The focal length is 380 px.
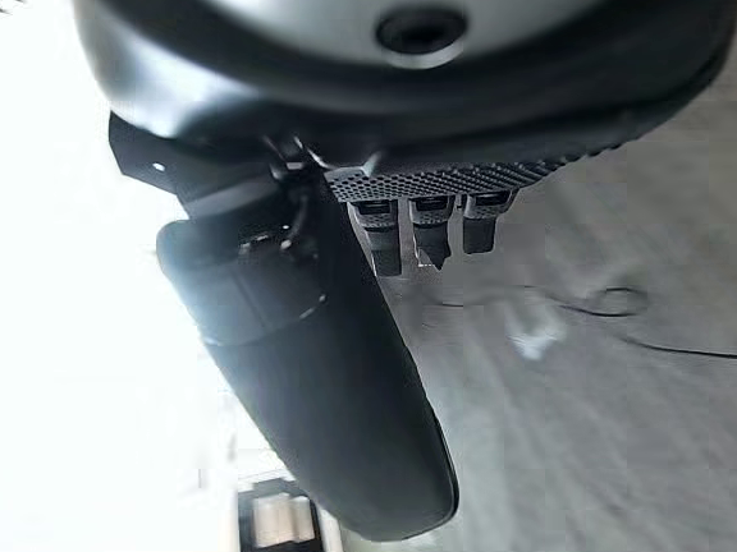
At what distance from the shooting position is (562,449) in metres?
0.83

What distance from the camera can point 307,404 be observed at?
2.49 inches

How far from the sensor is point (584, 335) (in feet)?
2.53

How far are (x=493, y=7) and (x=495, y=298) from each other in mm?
1042

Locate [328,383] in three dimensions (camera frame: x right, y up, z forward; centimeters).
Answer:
(-0.6, -1.8, 6.2)

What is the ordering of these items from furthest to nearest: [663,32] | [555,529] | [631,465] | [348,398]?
[555,529], [631,465], [348,398], [663,32]

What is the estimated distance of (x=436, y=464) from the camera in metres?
0.07

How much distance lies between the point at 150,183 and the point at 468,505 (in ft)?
4.64

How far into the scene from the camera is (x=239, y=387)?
0.210ft

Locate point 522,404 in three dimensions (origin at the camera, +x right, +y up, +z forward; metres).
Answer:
(0.389, -0.325, 0.942)

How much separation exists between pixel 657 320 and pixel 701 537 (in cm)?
35.2

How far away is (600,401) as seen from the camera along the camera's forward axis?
740 mm

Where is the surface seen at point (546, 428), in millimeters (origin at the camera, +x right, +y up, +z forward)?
(418, -359, 870)

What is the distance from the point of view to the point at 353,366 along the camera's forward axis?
61 mm

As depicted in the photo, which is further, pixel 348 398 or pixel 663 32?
pixel 348 398

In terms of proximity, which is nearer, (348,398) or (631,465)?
(348,398)

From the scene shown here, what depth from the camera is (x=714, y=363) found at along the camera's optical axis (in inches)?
22.05

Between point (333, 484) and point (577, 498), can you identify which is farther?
point (577, 498)

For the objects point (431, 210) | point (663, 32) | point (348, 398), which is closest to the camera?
point (663, 32)

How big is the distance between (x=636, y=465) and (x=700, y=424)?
15.3 centimetres

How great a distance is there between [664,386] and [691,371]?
0.176 ft

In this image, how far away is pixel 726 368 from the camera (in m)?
0.55
